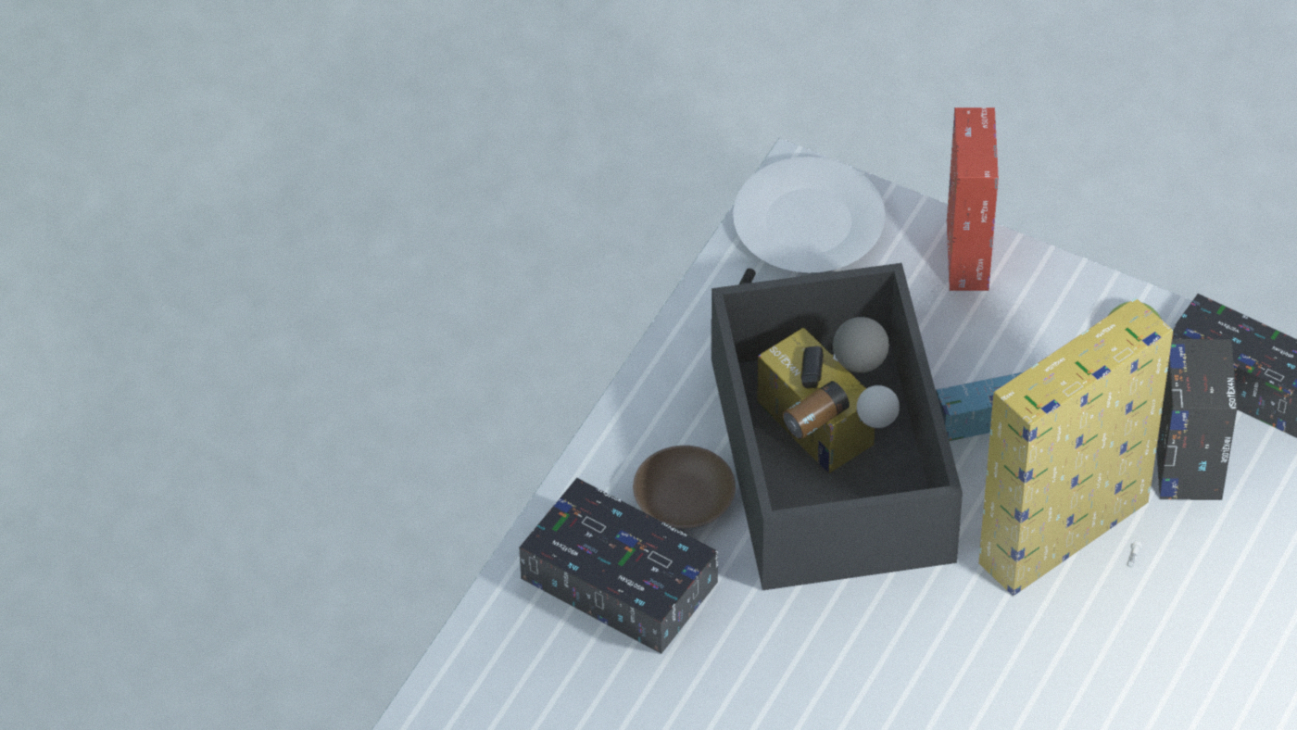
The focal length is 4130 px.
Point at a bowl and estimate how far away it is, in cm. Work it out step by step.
Position in the image: (684, 486)
Edges: (641, 464), (727, 507)
Size in the image = sqrt((727 - 641)**2 + (507 - 464)**2) = 96 px
Actual size ~ 10.0 cm
Distance from the camera = focal length * actual size / size in the image = 4130 * 10.0 / 96 = 430.2 cm
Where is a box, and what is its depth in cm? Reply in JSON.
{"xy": [1073, 446], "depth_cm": 401.8}
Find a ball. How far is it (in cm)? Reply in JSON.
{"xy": [877, 407], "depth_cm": 416.1}
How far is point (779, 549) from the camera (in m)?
4.11
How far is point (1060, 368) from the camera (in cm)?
397.0
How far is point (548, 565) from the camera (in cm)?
411.8
